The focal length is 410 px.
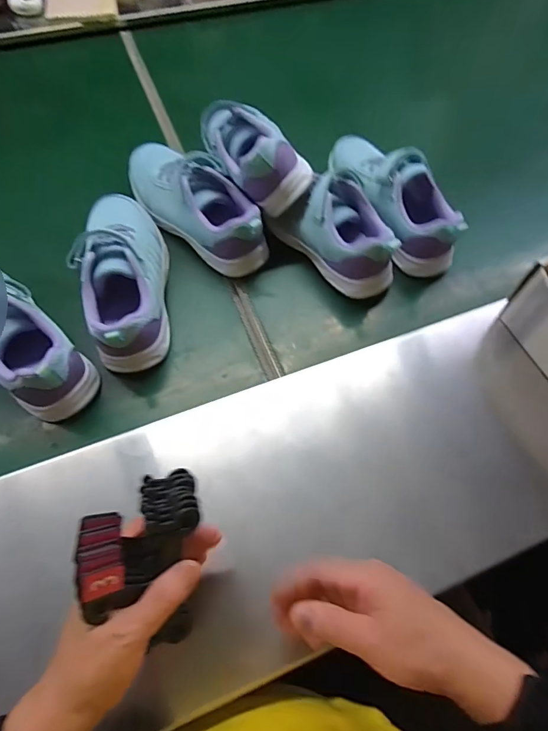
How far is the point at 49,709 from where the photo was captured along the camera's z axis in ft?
0.771

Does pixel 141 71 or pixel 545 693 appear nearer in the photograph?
pixel 545 693

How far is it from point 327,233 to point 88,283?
0.895ft

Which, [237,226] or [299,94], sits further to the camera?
[299,94]

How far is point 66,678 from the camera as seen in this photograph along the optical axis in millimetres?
241

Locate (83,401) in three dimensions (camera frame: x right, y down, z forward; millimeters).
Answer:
(-202, 38, 441)

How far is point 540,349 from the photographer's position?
447 millimetres

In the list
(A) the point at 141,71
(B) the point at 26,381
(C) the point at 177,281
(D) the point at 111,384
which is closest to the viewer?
(B) the point at 26,381

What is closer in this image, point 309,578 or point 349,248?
point 309,578

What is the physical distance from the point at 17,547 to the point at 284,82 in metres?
0.907

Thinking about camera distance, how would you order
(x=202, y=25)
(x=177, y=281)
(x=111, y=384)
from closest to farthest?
1. (x=111, y=384)
2. (x=177, y=281)
3. (x=202, y=25)

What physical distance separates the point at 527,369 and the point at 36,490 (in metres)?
0.537

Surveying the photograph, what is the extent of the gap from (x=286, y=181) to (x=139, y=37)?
579 mm

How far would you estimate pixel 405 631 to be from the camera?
0.810 ft

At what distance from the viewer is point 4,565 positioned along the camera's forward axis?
1.217 feet

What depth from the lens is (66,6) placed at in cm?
76.8

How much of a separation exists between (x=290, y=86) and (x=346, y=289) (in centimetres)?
57.5

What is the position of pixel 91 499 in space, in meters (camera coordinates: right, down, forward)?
(-0.178, 0.130, 0.404)

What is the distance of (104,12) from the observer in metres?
0.764

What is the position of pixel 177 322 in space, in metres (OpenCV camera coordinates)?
(-0.118, -0.053, 0.506)

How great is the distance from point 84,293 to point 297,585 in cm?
35.2

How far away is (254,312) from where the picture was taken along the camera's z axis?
1.691ft

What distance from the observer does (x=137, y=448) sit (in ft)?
1.392
